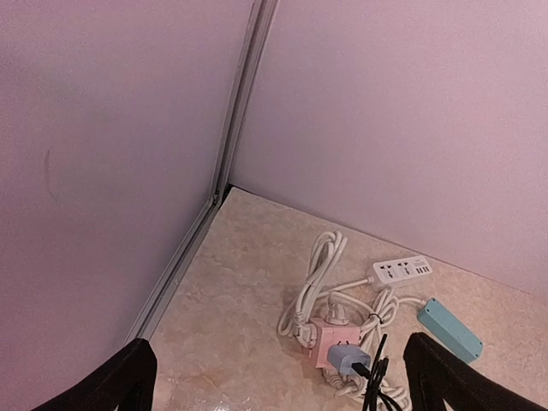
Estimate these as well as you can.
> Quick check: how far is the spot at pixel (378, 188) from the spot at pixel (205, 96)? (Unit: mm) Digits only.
381
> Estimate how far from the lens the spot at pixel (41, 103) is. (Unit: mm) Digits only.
128
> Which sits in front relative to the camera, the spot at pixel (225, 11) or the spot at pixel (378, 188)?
spot at pixel (225, 11)
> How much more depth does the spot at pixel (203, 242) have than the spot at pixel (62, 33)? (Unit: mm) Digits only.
404
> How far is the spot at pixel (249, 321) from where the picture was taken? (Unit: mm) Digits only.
436
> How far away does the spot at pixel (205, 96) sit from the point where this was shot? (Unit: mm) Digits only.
394
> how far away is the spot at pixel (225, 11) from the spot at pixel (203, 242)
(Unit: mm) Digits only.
373
